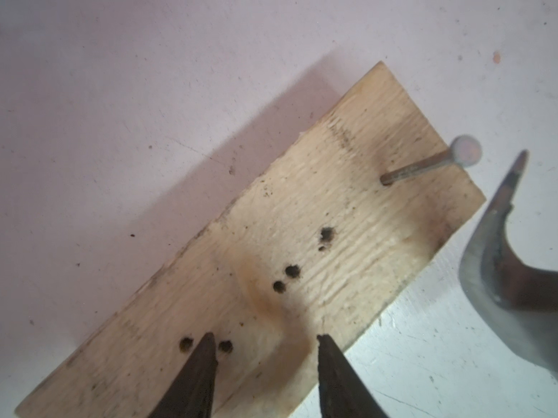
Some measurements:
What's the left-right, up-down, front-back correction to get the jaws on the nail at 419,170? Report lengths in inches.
right: 2.4 in; up: 2.3 in; forward: 1.2 in
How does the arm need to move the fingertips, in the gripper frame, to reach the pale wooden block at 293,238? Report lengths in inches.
right: 0.5 in; up: 1.3 in; forward: 1.0 in
